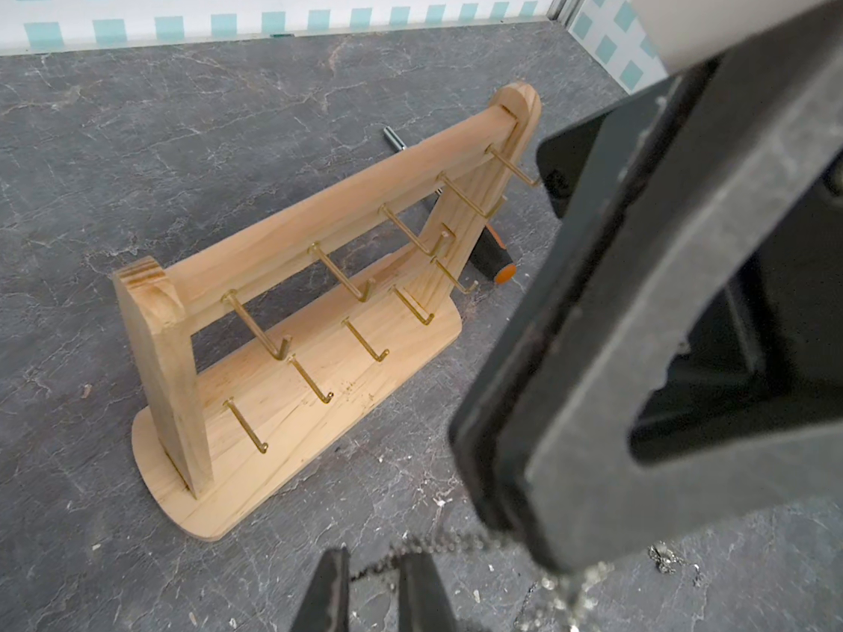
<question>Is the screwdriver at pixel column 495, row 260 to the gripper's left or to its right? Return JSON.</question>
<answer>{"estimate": "right"}</answer>
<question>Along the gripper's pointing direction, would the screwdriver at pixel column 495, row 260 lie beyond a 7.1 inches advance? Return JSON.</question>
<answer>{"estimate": true}</answer>
